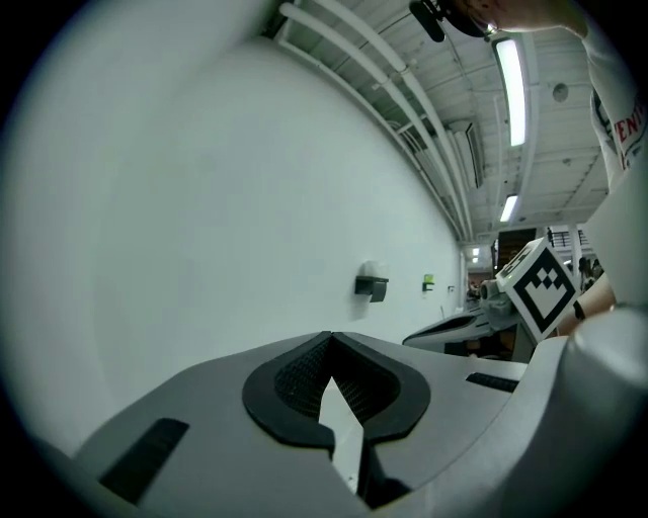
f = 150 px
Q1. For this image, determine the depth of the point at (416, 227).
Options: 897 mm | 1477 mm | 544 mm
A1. 1477 mm

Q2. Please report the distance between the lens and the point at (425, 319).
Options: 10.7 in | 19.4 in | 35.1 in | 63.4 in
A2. 63.4 in

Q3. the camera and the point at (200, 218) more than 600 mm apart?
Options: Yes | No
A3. No

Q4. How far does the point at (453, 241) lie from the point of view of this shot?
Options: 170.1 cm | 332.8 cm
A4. 332.8 cm

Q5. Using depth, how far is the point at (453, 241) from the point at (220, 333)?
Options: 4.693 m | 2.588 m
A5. 4.693 m

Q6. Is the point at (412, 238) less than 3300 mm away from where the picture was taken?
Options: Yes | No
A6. Yes

